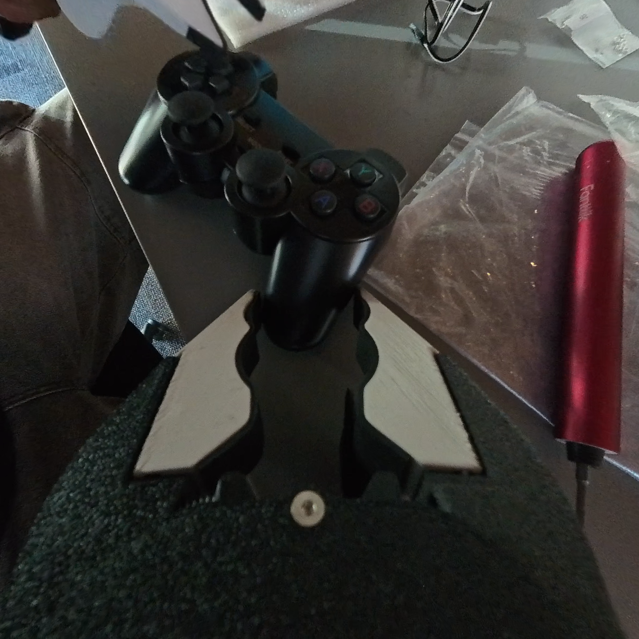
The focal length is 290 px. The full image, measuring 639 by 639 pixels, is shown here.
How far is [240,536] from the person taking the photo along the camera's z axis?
47 millimetres

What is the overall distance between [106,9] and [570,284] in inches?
9.79

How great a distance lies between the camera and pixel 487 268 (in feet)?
0.520

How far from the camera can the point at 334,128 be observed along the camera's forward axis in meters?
0.188

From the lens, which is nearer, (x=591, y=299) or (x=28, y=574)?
(x=28, y=574)

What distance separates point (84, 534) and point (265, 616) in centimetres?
3.6

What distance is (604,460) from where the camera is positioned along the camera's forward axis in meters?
0.132

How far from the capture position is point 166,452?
6.3cm

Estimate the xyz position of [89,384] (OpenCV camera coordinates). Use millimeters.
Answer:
(-294, 83, 363)

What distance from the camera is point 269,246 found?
0.126m

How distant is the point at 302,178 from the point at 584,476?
6.52 inches

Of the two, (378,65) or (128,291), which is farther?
(128,291)

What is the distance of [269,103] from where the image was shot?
137 mm

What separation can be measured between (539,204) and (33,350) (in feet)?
1.449

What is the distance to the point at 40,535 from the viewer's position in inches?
1.97

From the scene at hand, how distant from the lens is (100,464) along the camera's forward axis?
0.061m

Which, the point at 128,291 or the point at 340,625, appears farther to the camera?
the point at 128,291

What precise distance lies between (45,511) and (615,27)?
0.388 m

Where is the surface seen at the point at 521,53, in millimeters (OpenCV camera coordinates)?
(139, -184, 207)

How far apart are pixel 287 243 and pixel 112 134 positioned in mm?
166

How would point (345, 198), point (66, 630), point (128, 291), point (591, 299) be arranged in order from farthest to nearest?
point (128, 291) > point (591, 299) > point (345, 198) > point (66, 630)

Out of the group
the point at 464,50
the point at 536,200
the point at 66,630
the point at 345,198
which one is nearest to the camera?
the point at 66,630

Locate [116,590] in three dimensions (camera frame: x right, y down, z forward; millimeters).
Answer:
(-30, 39, 41)
